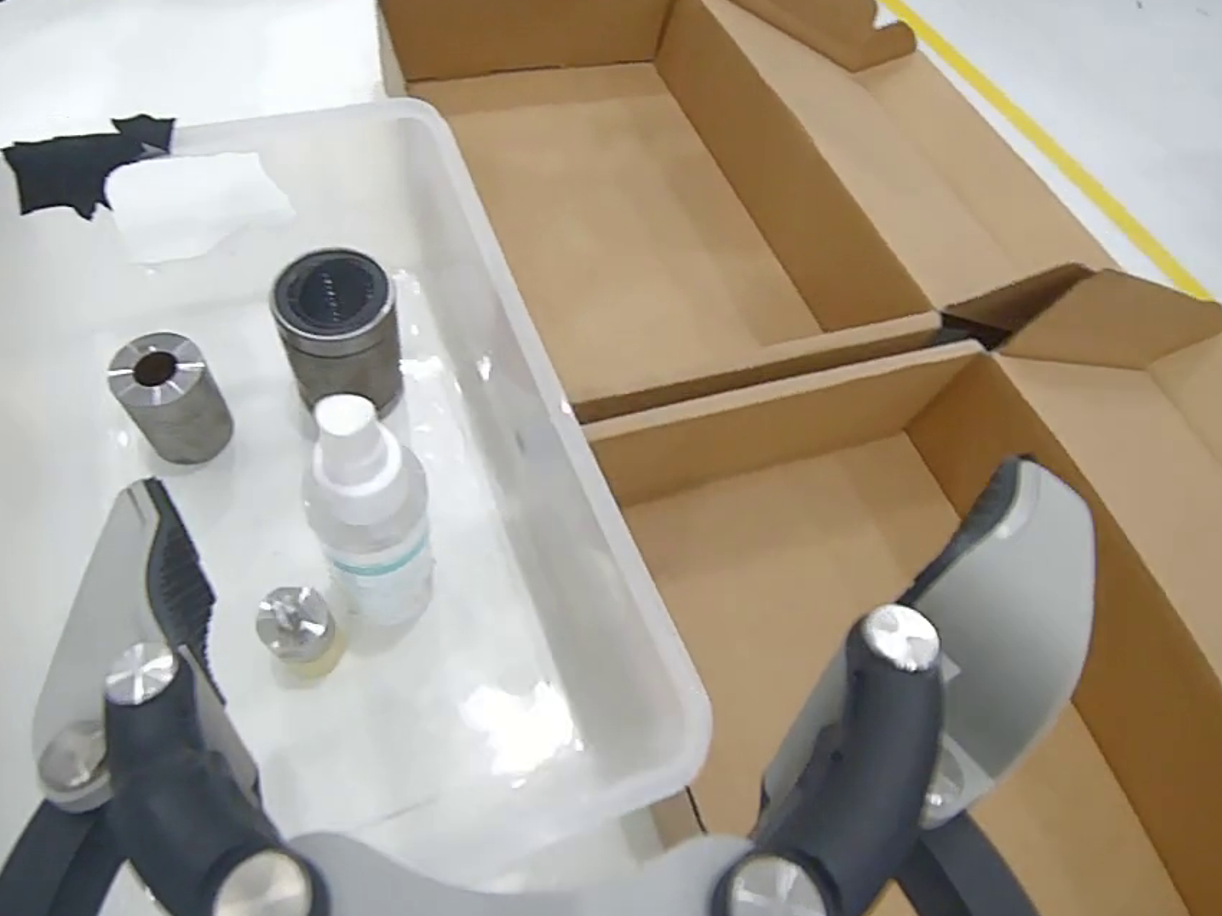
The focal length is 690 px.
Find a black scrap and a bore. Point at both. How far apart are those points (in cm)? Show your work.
Black scrap: at (74, 166), depth ≈ 28.1 cm
Bore: at (158, 368), depth ≈ 29.5 cm
Difference in the image plane ≈ 8.9 cm
Depth difference = 29.5 - 28.1 = 1.4 cm
Distance = sqrt(difference in the image plane^2 + depth difference^2) = sqrt(8.9^2 + 1.4^2) = 9.0 cm
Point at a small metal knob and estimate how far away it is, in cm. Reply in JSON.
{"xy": [295, 627], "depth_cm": 25.0}
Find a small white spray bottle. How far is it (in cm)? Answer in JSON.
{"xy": [367, 515], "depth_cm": 20.9}
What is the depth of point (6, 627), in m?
0.206
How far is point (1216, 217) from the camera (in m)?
1.705
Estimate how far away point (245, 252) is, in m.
0.344
